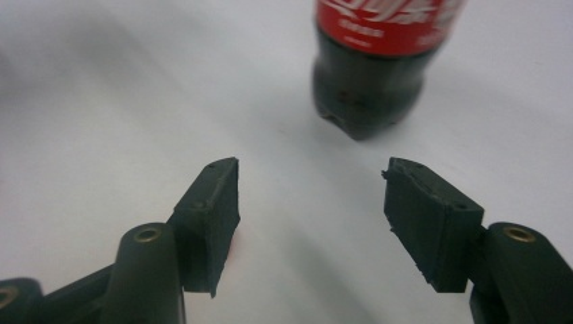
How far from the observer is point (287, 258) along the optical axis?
5.66 inches

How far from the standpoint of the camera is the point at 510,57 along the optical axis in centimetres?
21.1

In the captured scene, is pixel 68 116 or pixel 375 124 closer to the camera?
pixel 375 124

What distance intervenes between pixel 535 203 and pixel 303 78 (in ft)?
0.503

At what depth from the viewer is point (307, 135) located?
182 mm

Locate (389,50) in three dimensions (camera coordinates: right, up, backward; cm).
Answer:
(4.4, 4.7, -12.3)

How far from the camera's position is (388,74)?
0.135 meters

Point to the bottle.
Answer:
[370, 74]

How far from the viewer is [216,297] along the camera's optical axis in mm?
136

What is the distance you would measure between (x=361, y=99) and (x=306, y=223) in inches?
2.76

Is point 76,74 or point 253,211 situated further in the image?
point 76,74

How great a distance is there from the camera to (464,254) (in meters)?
0.069

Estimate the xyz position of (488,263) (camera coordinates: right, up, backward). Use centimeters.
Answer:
(4.2, -2.1, -6.0)

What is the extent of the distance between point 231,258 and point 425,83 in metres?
0.168

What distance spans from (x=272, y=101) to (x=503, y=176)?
0.468 ft

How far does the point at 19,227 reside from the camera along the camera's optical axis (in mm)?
159

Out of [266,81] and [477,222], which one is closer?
[477,222]

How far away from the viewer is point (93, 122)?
196mm
